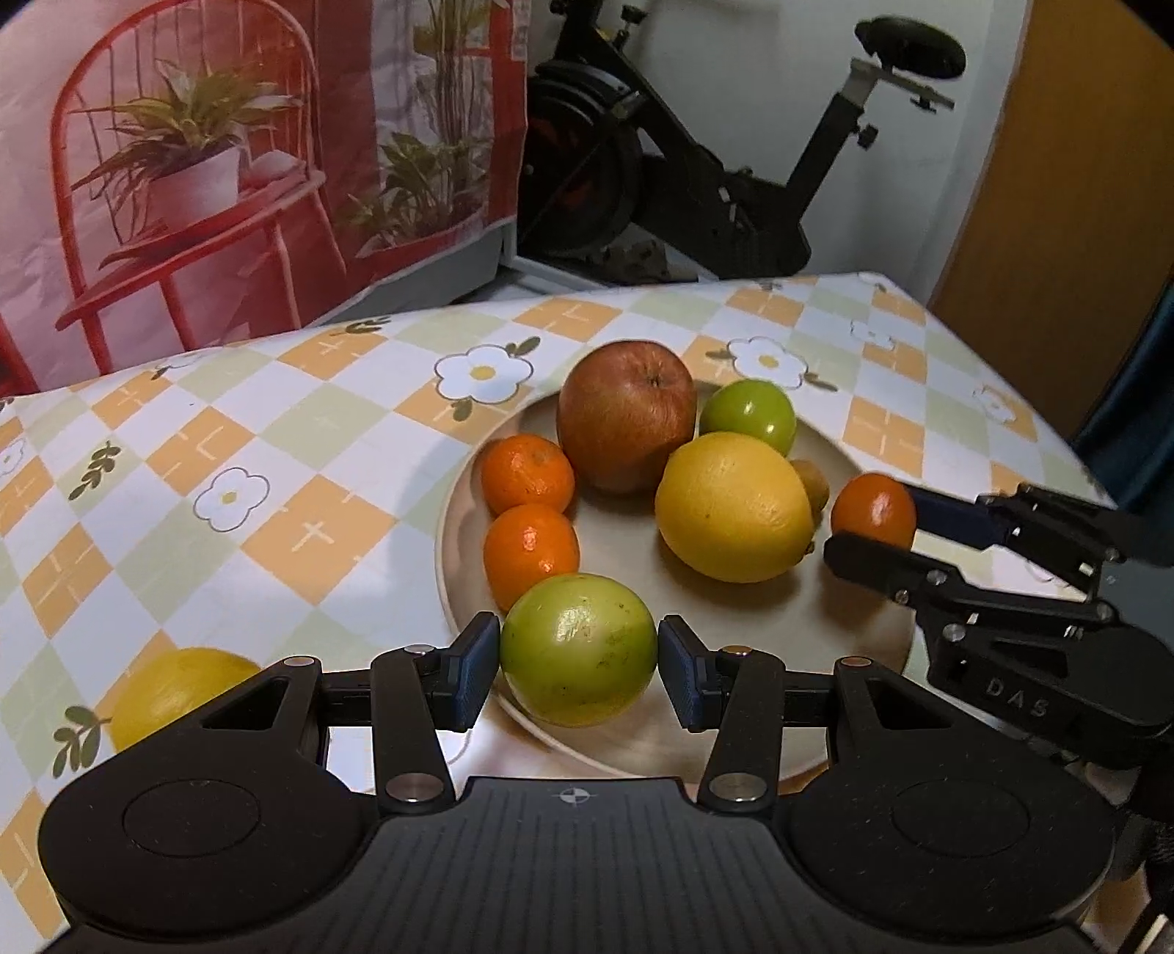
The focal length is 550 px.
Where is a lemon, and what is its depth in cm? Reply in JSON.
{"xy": [731, 501], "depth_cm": 18.2}
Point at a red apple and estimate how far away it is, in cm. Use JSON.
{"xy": [629, 398], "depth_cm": 21.0}
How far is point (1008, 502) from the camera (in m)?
0.171
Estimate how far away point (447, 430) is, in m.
0.273
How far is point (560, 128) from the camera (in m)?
1.012
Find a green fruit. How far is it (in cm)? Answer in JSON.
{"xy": [580, 637], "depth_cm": 13.4}
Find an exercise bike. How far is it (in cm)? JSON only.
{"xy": [588, 177], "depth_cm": 107.4}
